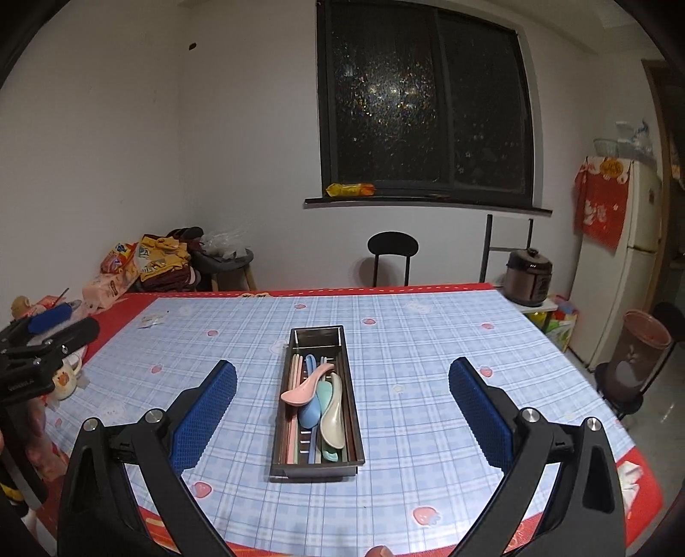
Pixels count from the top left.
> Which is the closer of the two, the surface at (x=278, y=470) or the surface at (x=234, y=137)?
surface at (x=278, y=470)
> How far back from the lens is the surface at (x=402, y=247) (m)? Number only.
1.22
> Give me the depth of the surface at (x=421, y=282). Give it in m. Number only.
1.51
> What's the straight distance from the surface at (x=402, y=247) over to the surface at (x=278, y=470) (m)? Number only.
1.11
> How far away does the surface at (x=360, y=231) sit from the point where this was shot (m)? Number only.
1.40
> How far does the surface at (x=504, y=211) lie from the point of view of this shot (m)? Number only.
1.33
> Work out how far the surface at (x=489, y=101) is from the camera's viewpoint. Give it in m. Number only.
1.18
